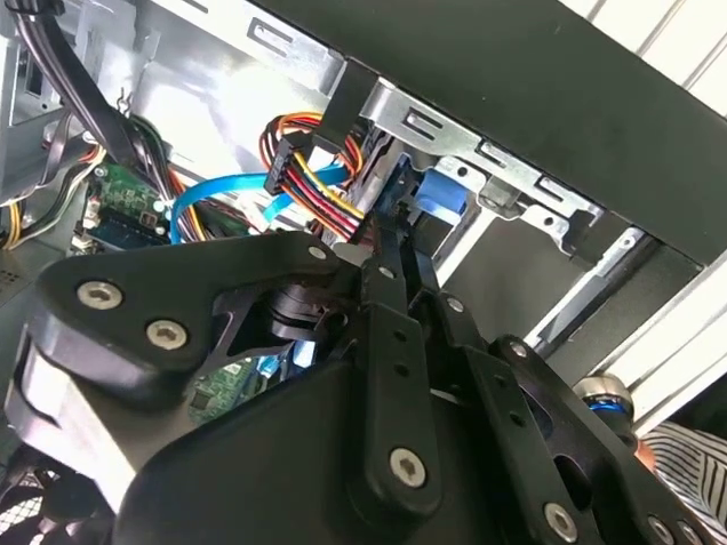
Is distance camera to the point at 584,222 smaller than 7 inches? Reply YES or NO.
YES
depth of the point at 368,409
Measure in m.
around 0.070 metres
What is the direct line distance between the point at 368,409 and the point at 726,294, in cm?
around 40.7 centimetres
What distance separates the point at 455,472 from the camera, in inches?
around 3.0 inches
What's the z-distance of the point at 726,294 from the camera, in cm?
around 35.7 centimetres
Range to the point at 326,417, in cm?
around 7.4 centimetres
